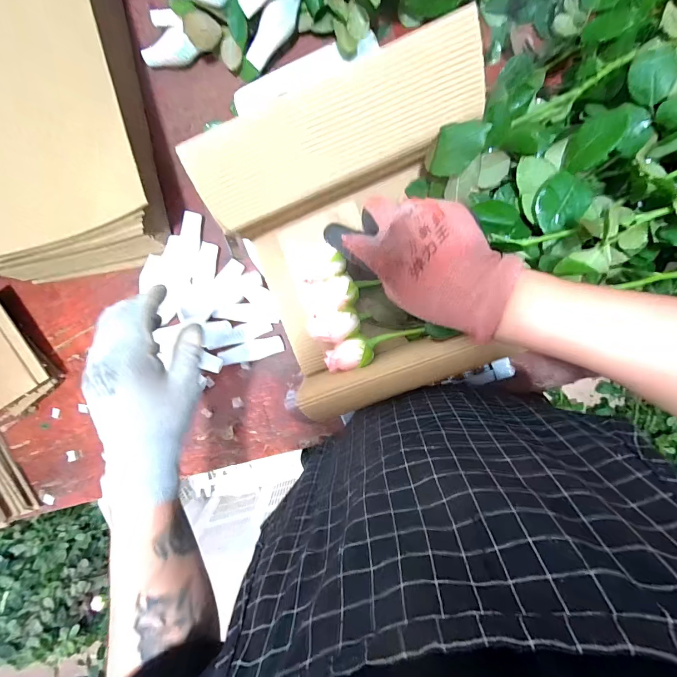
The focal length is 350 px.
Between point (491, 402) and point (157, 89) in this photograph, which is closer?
point (491, 402)

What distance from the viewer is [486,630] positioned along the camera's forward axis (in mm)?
129

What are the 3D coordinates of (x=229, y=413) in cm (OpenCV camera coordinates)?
(-15.2, 10.4, 49.3)

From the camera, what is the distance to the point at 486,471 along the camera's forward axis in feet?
0.664

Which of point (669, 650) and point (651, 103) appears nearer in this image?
point (669, 650)

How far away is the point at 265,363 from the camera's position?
1.565 feet

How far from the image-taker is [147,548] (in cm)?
25.7

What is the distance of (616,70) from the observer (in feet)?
0.990

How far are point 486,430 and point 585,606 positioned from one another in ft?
0.397

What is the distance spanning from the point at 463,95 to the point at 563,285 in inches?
5.69

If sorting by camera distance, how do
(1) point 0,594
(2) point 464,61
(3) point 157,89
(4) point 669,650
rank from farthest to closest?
(1) point 0,594, (3) point 157,89, (2) point 464,61, (4) point 669,650

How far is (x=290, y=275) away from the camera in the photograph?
1.096 ft

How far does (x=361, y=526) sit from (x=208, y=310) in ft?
1.161

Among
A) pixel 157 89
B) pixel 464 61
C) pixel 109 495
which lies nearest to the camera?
pixel 464 61

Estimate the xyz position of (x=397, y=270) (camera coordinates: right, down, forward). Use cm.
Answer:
(4.2, -4.8, 25.1)

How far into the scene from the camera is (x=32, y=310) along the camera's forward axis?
1.590 feet

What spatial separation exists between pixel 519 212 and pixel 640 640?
27.6cm

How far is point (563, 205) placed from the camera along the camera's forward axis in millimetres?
281

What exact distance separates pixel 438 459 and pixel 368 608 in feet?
0.298

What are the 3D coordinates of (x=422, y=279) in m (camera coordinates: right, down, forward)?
(0.059, -0.041, 0.247)

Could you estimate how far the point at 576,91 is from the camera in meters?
0.305

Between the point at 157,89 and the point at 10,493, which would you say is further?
the point at 10,493

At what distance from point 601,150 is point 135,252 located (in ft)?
1.571
